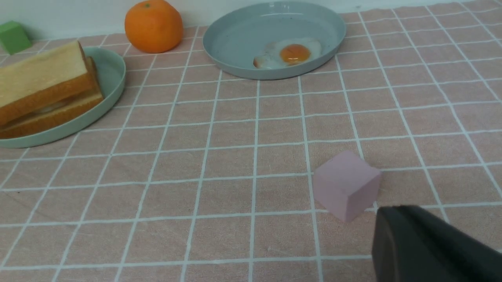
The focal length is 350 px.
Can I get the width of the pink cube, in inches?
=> 1.9 inches
